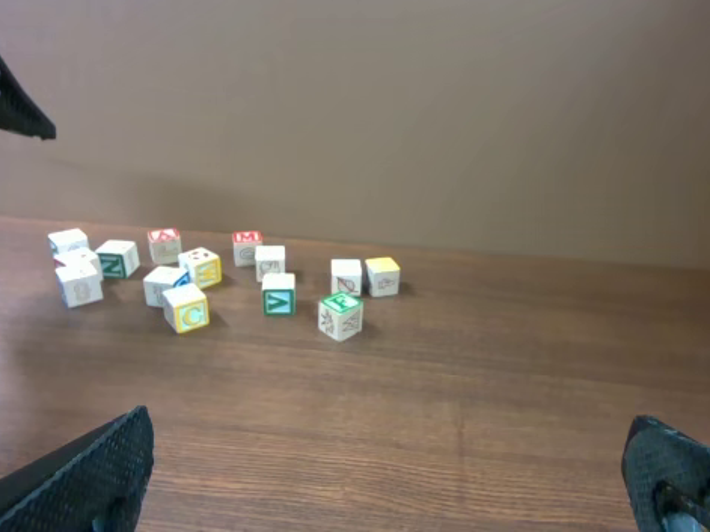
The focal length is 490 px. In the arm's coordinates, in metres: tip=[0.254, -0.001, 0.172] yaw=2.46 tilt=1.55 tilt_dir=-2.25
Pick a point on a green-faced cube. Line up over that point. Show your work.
Green-faced cube: at (278, 282)
Spot straight below the gripper: below the image
Offset right in the image ≈ -0.096 m
Offset up in the image ≈ 0.343 m
Image right, in the arm's axes = (cos(yaw), sin(yaw)) = (cos(2.46), sin(2.46)) = (-0.777, 0.630)
Image up, in the arm's axes = (-sin(yaw), cos(yaw)) = (-0.630, -0.777)
Move = offset right · image right + offset up · image up = -0.096 · (-0.777, 0.630) + 0.343 · (-0.630, -0.777) = (-0.141, -0.327) m
Target = tip + move = (0.254, -0.001) + (-0.141, -0.327) = (0.113, -0.328) m
Length of the move = √((-0.141)² + (-0.327)²) = 0.356 m
Already lined up (within 0.02 m)? 0.356 ≥ 0.02, so no
